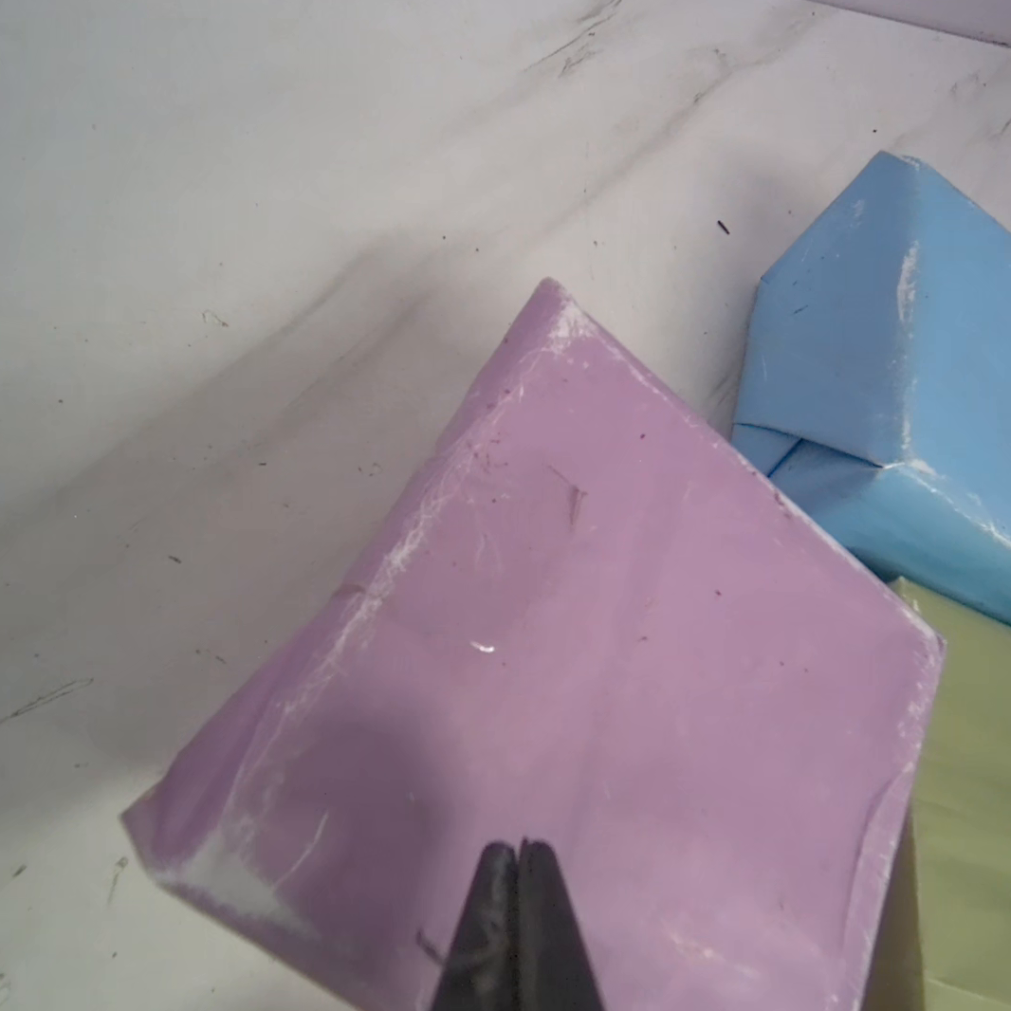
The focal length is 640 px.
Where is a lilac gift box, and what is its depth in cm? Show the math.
Pixel: (601, 662)
Edges: (347, 574), (864, 979)
Size in pixels = sqrt((864 - 347)^2 + (979 - 574)^2) = 657 px
Real size: about 13.1 cm
Distance from the camera = focal length * real size / size in pixels = 640 * 13.1 / 657 = 12.8 cm
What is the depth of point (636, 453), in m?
0.14
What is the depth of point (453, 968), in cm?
6.9
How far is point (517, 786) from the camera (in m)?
0.11
